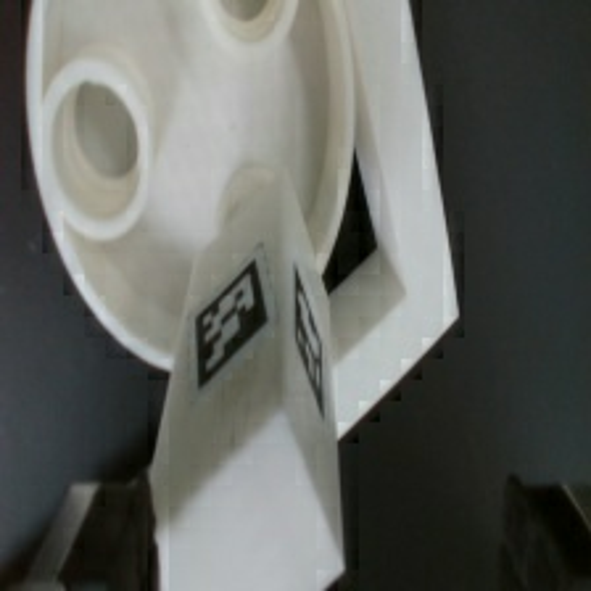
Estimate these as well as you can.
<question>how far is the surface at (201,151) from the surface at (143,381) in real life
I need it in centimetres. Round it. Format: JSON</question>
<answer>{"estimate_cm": 7}</answer>
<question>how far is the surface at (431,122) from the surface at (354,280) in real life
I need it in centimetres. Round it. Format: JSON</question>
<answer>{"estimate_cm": 5}</answer>
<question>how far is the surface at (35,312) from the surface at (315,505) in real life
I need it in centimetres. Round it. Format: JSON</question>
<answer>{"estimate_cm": 13}</answer>
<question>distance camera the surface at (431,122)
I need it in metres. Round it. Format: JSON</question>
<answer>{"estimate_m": 0.19}</answer>
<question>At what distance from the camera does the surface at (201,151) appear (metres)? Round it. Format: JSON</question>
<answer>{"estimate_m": 0.16}</answer>
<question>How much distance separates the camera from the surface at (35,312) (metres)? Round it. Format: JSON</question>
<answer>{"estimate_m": 0.16}</answer>
